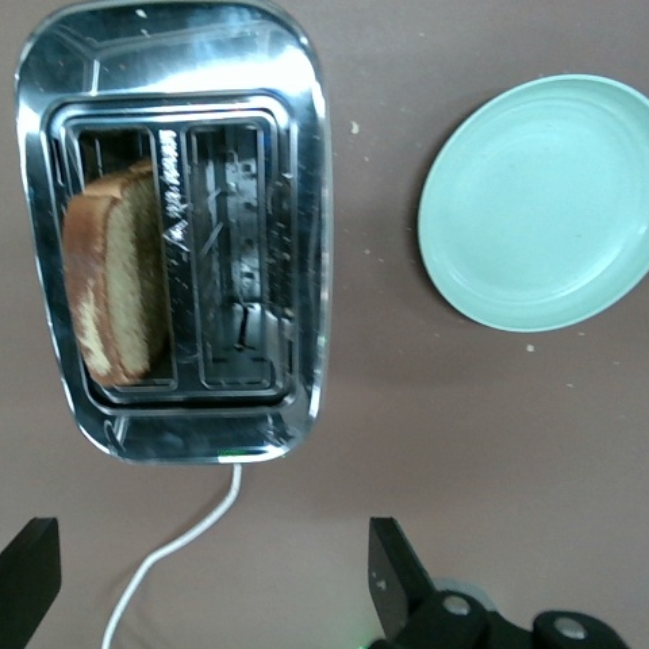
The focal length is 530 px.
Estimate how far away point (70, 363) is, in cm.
29.2
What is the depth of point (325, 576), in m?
0.58
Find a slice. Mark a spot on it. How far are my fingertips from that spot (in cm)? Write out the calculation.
Where the fingertips would meet: at (216, 528), depth ≈ 16.4 cm
Slice: at (114, 246), depth ≈ 24.7 cm
Forward = object depth - fingertip depth = 24.7 - 16.4 = 8.3 cm
Right of the fingertips ≈ -5.3 cm
Down from the fingertips ≈ -10.2 cm
Distance = sqrt(forward^2 + right^2 + down^2) = sqrt(8.3^2 + (-5.3)^2 + (-10.2)^2) = 14.2 cm
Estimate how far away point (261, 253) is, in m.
0.27
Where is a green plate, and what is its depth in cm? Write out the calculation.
Pixel: (549, 206)
Edges: (548, 77), (548, 329)
Size in pixels = 329 - 77 = 252 px
Actual size ≈ 19.9 cm
Distance = focal length * actual size / size in pixels = 530 * 19.9 / 252 = 41.9 cm
